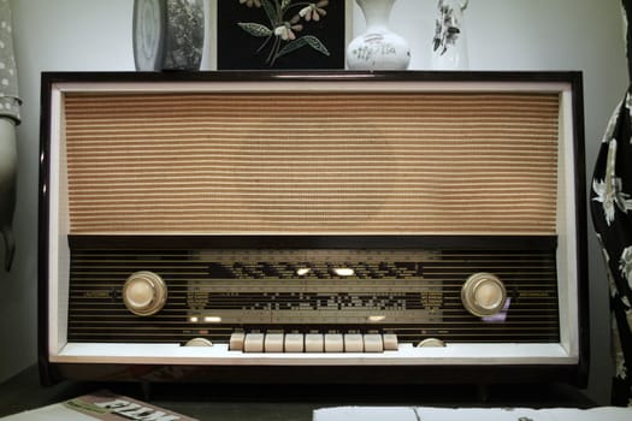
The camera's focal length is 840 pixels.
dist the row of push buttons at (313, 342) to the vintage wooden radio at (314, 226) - 0.13 meters
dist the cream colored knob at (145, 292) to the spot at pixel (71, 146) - 0.19 meters
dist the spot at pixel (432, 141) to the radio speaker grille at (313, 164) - 0.14 meters
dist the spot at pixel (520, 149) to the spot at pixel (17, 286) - 0.71 meters
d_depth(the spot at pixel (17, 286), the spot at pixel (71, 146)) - 0.23 meters
